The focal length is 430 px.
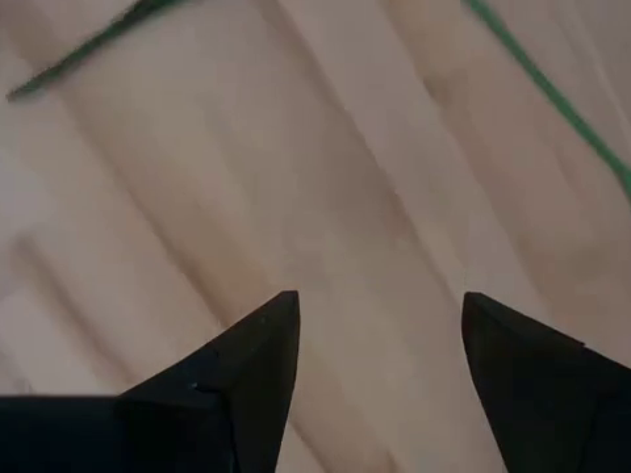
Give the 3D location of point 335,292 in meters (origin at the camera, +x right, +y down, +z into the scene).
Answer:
(0.013, 0.035, 0.264)

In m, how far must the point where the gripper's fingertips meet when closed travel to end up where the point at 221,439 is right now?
0.060

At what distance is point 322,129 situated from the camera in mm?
246

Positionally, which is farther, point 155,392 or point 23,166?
point 23,166

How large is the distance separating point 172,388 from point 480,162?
0.224 m

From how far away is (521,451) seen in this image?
0.252ft

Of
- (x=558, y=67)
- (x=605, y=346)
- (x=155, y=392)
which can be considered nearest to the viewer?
(x=155, y=392)

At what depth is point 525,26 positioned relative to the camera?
226mm

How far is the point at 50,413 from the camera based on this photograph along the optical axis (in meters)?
0.037

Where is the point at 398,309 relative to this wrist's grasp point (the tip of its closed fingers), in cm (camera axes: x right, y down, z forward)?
(3.4, 2.6, 15.5)

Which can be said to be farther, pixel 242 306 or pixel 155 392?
pixel 242 306

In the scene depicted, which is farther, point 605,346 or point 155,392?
point 605,346

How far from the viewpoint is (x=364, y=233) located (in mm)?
255

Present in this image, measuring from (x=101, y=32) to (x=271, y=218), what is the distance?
13.9 centimetres

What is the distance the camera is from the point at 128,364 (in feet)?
0.931

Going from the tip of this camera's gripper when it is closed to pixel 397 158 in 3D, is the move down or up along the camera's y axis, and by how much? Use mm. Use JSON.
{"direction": "up", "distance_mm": 66}

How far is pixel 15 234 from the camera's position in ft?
0.893

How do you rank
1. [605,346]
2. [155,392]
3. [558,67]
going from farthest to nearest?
1. [605,346]
2. [558,67]
3. [155,392]

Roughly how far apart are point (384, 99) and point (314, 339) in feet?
0.499

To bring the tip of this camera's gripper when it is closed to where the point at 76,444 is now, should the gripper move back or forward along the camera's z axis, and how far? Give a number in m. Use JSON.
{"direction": "back", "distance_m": 0.071}

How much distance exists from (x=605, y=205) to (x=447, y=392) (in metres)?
0.152

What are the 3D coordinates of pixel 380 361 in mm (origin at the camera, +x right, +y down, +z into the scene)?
(42, 81, 270)

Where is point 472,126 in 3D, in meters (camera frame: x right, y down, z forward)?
(0.091, -0.063, 0.239)

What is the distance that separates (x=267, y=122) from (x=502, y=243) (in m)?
0.157

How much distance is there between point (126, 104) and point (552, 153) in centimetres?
24.8

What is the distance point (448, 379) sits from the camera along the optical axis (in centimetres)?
26.9

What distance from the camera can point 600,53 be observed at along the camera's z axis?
22.6 cm
